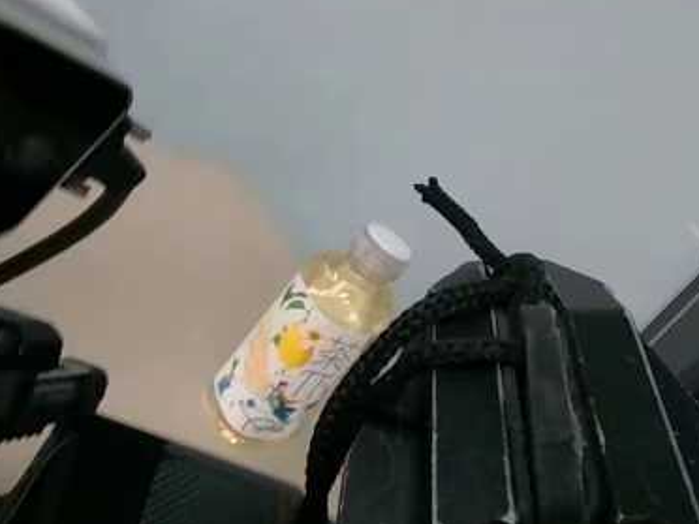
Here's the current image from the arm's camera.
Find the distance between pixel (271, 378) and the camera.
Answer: 480 mm
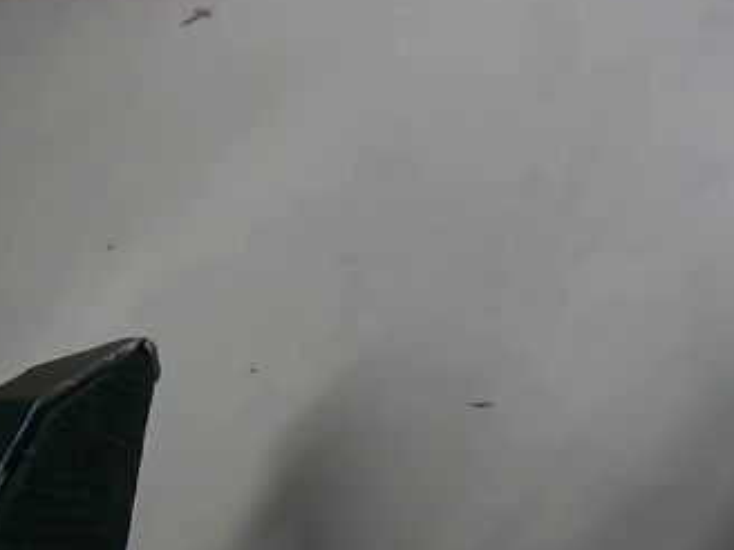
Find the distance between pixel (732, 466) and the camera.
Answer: 108 mm
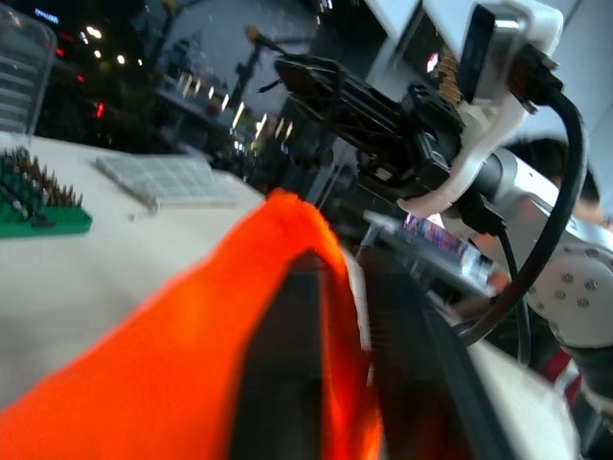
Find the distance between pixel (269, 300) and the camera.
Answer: 77 mm
